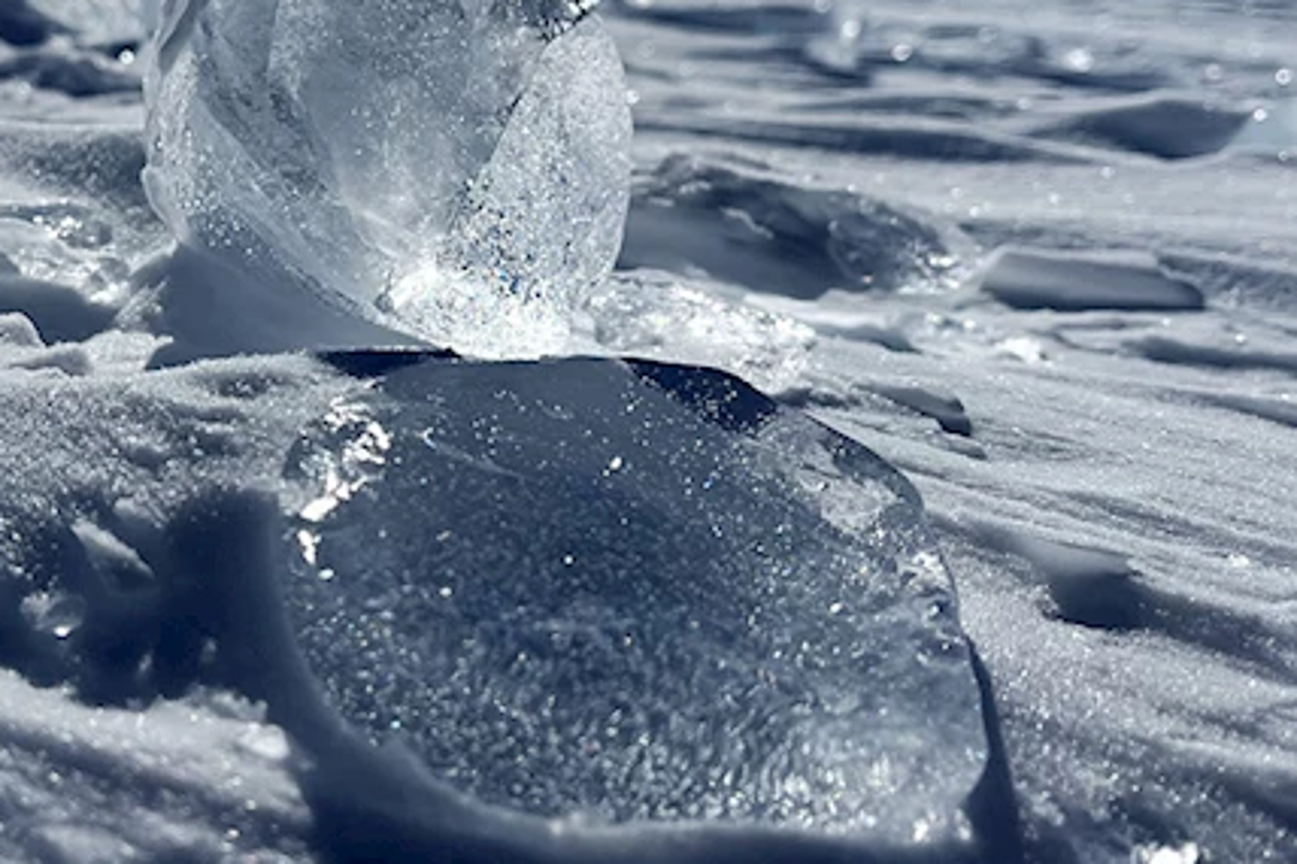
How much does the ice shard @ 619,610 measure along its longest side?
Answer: Estimated 18.4cm.
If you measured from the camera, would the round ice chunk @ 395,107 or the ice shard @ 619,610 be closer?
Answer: The ice shard, it seems.
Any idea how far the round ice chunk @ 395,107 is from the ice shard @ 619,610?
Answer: About 21.2cm apart.
